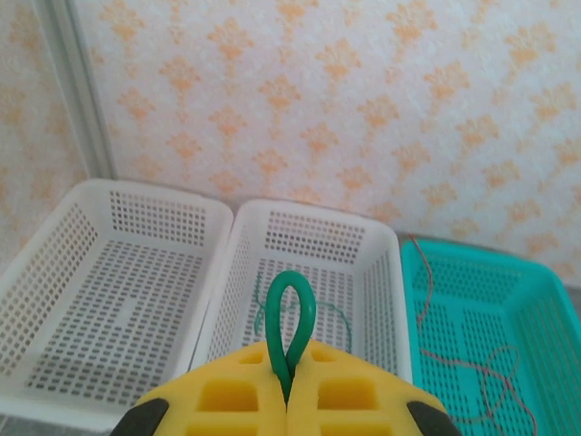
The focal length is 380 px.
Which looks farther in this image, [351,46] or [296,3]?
[351,46]

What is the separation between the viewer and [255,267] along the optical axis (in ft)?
2.166

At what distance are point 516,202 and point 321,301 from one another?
1.168 ft

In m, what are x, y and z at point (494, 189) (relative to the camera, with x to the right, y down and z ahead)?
(0.324, -0.045, 0.605)

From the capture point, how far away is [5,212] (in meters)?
0.462

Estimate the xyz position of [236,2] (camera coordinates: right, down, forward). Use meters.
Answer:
(-0.065, -0.260, 0.451)

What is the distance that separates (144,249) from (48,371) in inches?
9.02

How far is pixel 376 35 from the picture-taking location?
0.461 meters

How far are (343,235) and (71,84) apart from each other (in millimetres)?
476

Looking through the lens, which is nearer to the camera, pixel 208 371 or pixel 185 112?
pixel 208 371

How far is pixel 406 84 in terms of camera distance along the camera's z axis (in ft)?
1.641

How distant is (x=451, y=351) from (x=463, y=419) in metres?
0.100

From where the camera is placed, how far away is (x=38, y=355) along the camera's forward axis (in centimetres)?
50.8

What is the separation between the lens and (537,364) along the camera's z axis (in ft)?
1.931

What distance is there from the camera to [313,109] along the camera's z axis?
54.4cm

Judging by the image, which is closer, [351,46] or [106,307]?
[351,46]

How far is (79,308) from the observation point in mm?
564

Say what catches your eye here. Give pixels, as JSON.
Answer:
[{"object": "green cable", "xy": [290, 276]}]
